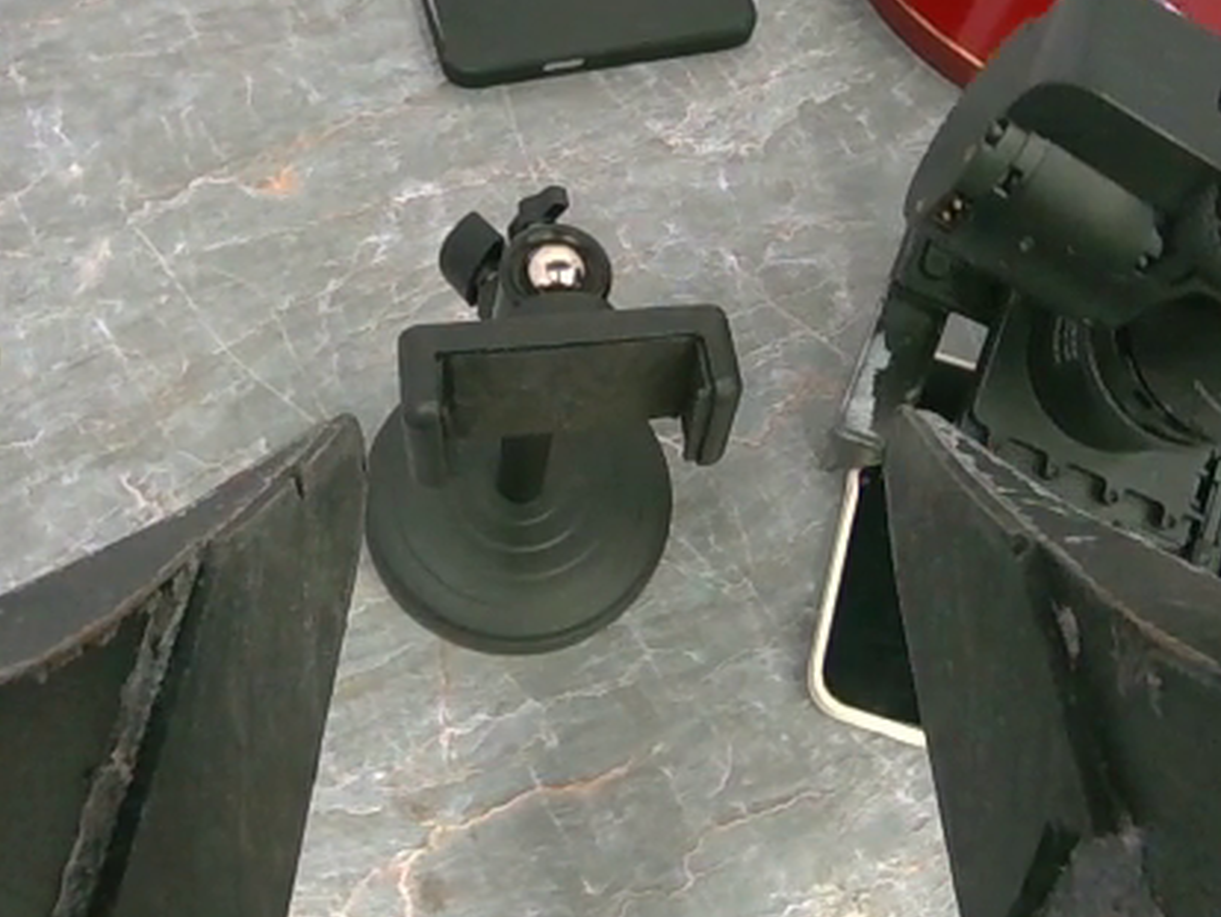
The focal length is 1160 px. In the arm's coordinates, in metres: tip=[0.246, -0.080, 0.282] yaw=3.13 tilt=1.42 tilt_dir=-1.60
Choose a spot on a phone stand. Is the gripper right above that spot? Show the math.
Phone stand: pixel (520, 502)
Where the gripper would land: (537, 774)
Offset right in the picture ~ -0.011 m
Offset up in the picture ~ 0.086 m
Picture right, in the arm's axes = (cos(yaw), sin(yaw)) = (cos(3.13), sin(3.13)) = (-1.000, 0.012)
Picture up, in the arm's axes = (-sin(yaw), cos(yaw)) = (-0.012, -1.000)
Move = offset right * picture right + offset up * picture up = -0.011 * (-1.000, 0.012) + 0.086 * (-0.012, -1.000) = (0.010, -0.086) m
New position = tip + move = (0.246, -0.080) + (0.010, -0.086) = (0.256, -0.166) m
Length of the move = sqrt(0.010**2 + (-0.086)**2) = 0.087 m
Lined up (within 0.02 m)? 0.087 >= 0.02, so no
